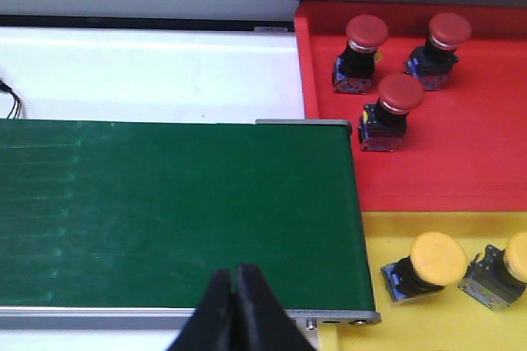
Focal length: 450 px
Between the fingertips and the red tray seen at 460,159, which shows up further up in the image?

the red tray seen at 460,159

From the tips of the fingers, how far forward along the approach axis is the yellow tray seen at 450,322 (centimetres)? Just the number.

20.2

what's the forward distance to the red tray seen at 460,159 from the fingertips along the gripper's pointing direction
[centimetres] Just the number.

31.6

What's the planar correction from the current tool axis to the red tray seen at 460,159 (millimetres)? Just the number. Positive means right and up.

(213, -62)

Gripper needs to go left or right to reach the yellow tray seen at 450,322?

right

